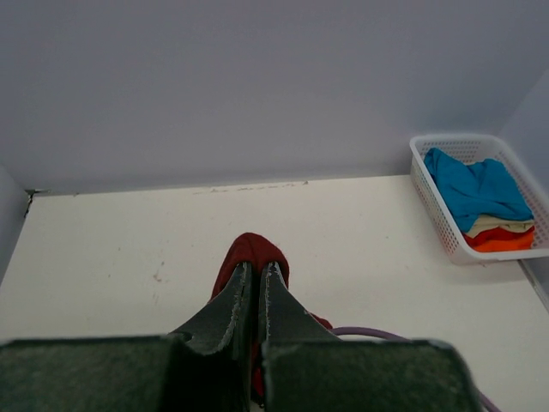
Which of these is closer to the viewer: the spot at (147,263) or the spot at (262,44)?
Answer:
Pretty sure it's the spot at (262,44).
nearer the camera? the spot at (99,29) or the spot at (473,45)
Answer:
It's the spot at (99,29).
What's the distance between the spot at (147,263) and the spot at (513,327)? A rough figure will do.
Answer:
They're about 757 mm apart.
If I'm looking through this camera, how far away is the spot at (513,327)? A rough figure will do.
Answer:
662 mm or so.
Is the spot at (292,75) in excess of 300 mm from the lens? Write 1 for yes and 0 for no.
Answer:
1
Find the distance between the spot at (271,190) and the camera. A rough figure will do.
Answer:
836 mm.
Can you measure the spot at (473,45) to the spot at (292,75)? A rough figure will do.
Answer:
~360 mm
